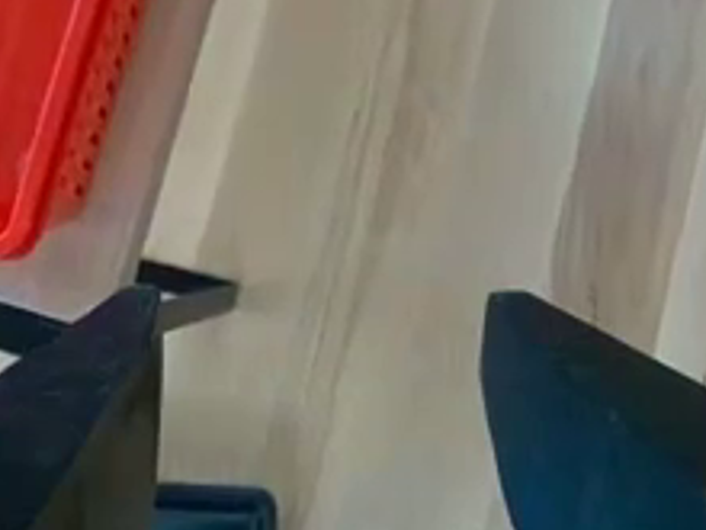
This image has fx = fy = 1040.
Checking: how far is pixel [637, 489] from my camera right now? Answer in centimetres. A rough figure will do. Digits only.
8
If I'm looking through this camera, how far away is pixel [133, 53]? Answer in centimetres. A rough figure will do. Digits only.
28
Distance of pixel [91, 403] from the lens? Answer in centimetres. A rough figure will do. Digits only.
8
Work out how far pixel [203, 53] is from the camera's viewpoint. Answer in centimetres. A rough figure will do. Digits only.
44
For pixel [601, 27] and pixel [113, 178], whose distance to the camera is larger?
pixel [601, 27]
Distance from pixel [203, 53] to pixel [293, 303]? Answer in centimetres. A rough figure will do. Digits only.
11
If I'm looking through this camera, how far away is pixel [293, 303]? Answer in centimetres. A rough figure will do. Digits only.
42
